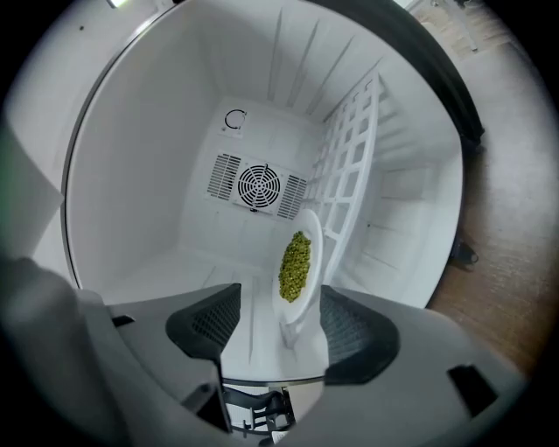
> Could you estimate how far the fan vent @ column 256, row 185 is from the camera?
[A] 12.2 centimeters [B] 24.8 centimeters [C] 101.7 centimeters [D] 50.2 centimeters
[B] 24.8 centimeters
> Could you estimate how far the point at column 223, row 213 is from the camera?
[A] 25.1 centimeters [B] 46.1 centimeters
[A] 25.1 centimeters
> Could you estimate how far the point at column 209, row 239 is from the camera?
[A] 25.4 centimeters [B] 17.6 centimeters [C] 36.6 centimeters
[A] 25.4 centimeters
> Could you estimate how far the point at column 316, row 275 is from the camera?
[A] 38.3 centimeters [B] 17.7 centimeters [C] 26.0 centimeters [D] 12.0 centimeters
[D] 12.0 centimeters
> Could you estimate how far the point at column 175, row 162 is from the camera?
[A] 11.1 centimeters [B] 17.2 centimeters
[B] 17.2 centimeters
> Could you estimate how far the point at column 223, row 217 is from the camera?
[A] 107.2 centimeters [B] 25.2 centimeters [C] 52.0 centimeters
[B] 25.2 centimeters
